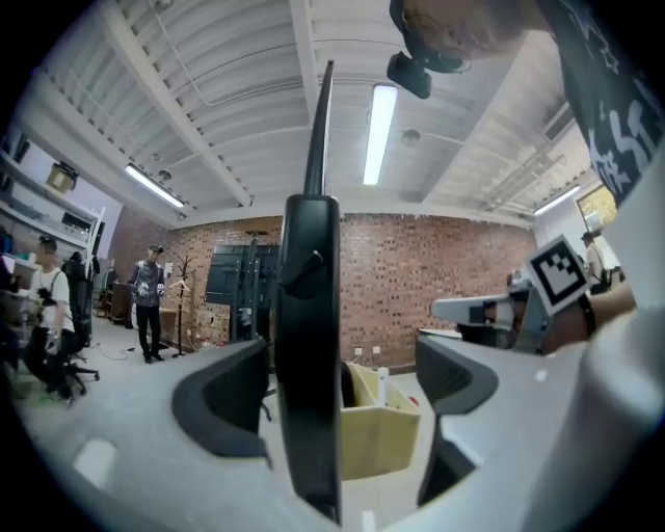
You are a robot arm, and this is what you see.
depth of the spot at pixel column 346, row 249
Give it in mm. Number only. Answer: 1927
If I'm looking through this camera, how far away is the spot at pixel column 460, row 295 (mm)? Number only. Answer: 1681
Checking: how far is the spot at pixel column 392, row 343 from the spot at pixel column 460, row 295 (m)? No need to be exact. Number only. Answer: 1.09
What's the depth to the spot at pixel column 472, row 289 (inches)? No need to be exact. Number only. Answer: 66
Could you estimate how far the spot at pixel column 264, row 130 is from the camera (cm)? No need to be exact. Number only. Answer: 115
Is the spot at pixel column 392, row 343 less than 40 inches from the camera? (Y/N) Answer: N
